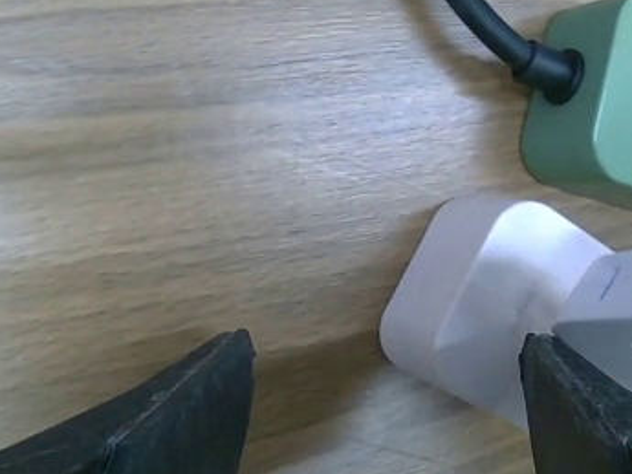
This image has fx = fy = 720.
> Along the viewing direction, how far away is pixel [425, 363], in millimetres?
Roughly 151 millimetres.
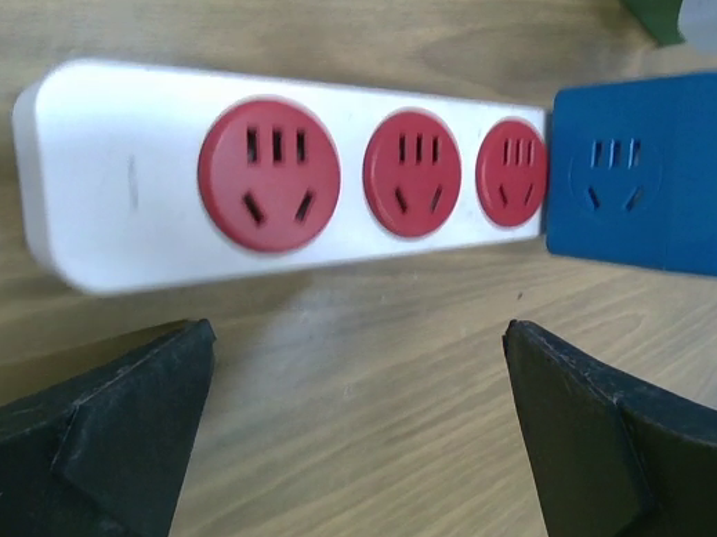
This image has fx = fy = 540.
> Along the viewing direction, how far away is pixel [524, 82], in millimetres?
Roughly 224 millimetres.
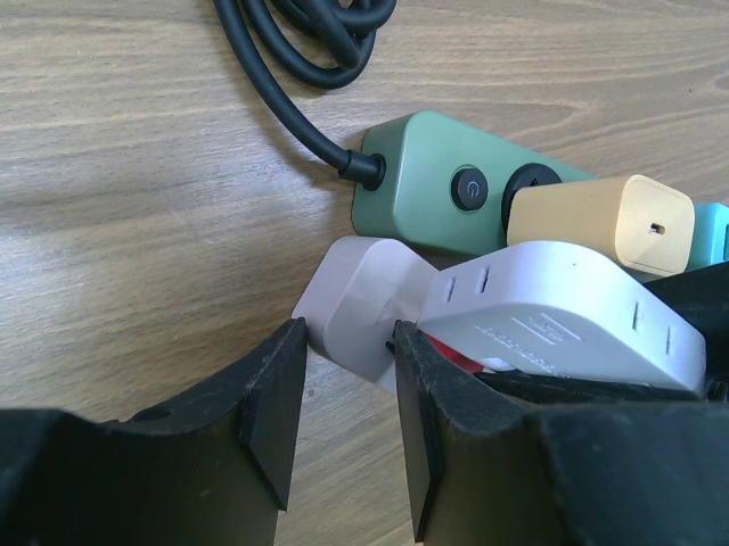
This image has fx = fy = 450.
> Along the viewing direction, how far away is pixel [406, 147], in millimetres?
Roughly 146 millimetres.
